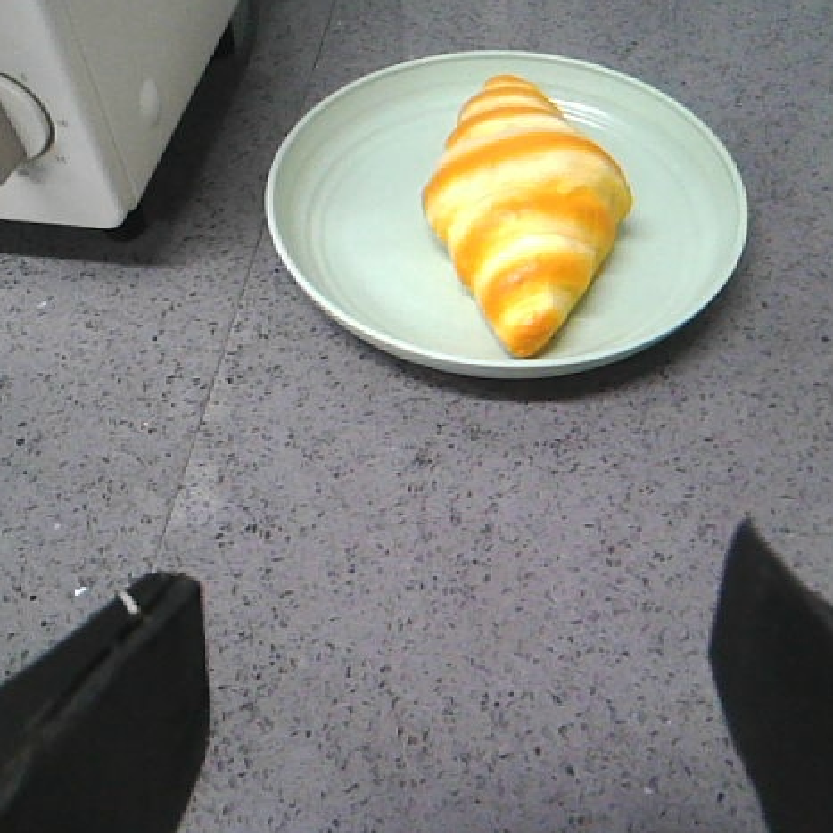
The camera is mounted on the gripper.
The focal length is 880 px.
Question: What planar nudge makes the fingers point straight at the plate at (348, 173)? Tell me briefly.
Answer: It needs 2in to the left and 1in up.

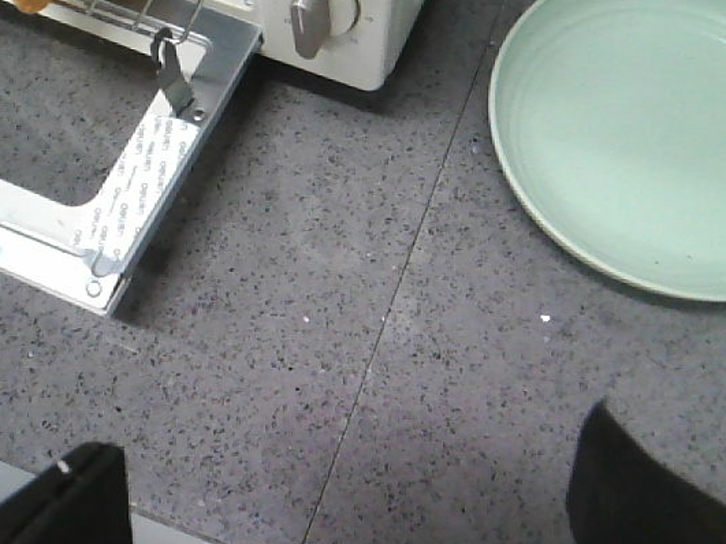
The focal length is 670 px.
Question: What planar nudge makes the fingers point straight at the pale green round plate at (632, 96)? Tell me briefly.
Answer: It needs 6in to the right and 2in up.

